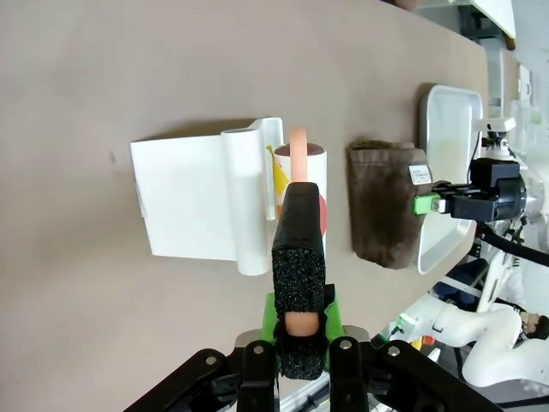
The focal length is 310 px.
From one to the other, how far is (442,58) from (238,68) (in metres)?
0.440

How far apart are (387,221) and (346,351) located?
32.1 centimetres

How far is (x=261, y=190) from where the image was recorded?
0.215 m

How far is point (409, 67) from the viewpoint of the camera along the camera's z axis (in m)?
0.428

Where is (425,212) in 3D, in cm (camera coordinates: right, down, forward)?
(18.7, 0.2, 35.9)

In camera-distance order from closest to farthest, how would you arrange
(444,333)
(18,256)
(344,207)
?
(18,256) < (344,207) < (444,333)

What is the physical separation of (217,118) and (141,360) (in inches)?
10.38

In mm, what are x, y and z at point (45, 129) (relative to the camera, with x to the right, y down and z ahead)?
(-177, -63, 190)

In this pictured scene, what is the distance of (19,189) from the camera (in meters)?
0.187

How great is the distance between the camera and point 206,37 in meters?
0.247

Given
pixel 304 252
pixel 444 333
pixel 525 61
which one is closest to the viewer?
pixel 304 252

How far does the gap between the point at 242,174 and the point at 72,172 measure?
140 millimetres

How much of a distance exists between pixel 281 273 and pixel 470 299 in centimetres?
230.0

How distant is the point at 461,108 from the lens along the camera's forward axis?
22.41 inches

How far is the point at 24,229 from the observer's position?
196 millimetres

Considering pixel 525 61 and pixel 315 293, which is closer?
pixel 315 293

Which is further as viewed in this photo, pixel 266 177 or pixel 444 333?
pixel 444 333

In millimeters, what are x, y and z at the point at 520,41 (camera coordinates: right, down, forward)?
(2465, -1698, 2076)

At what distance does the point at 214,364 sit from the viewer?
0.090m

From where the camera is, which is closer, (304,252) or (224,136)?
(304,252)

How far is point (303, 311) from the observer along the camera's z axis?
110mm

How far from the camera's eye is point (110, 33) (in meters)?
0.198

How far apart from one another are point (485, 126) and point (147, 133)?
0.424 meters
